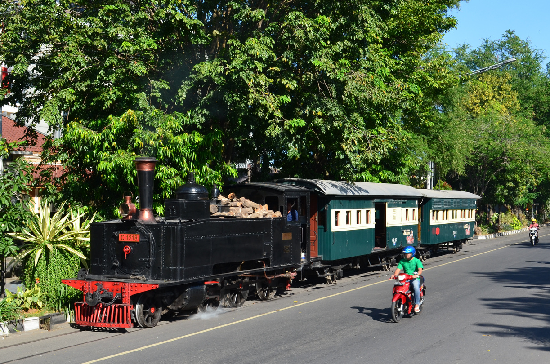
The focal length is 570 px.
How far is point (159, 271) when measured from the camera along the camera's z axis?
447 inches

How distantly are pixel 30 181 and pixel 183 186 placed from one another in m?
3.70

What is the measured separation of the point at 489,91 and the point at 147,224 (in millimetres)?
47268

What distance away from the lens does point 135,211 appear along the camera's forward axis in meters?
11.6

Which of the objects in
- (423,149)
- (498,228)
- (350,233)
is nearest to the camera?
(350,233)

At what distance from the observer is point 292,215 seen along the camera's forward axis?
16.1 metres

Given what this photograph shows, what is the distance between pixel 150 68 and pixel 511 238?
31738mm

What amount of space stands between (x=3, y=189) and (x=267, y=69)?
285 inches

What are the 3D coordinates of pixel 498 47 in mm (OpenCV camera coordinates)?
(26808, -16169, 67416)

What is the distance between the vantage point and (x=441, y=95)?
2969cm

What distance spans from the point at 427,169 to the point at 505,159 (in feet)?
58.1

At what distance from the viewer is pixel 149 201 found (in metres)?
11.9

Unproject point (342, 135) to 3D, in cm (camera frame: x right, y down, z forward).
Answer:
(212, -146, 1782)

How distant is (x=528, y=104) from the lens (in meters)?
59.5

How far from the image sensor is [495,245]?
32.3m

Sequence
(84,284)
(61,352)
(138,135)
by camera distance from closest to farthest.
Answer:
(61,352), (84,284), (138,135)

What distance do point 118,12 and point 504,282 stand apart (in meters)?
12.8

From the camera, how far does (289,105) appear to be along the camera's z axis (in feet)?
57.6

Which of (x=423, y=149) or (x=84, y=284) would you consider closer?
(x=84, y=284)

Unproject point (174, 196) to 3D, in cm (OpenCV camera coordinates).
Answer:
(-262, 39, 1512)

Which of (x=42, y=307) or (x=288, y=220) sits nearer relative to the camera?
(x=42, y=307)

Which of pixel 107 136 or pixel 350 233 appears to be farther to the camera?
pixel 350 233

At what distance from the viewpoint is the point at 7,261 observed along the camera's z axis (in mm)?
19995
